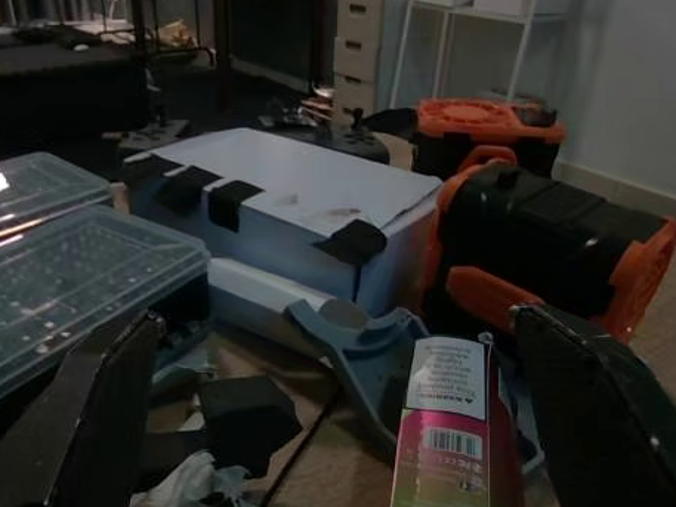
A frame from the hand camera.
distance camera to the spot at pixel (330, 200):
32.2 cm
the spot at pixel (295, 334) distance to camera:
27.0 cm
extra camera distance the spot at pixel (188, 186) compared to the spot at pixel (197, 495):
14.3 cm
the spot at pixel (395, 481) camera depth:
19.1 cm
foreground pick, the spot at pixel (380, 325) vs the spot at pixel (429, 155):
the spot at pixel (380, 325)
distance between the spot at pixel (188, 186) and the spot at pixel (295, 334):
11.5 cm
d(the spot at pixel (395, 481), the spot at pixel (330, 200)):
16.6 cm
